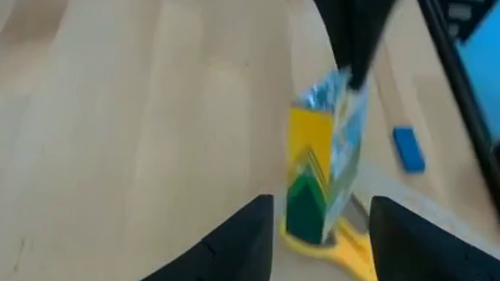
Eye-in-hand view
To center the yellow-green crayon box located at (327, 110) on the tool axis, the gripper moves 1 cm to the right and 0 cm up.
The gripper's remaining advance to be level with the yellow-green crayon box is 11 cm.
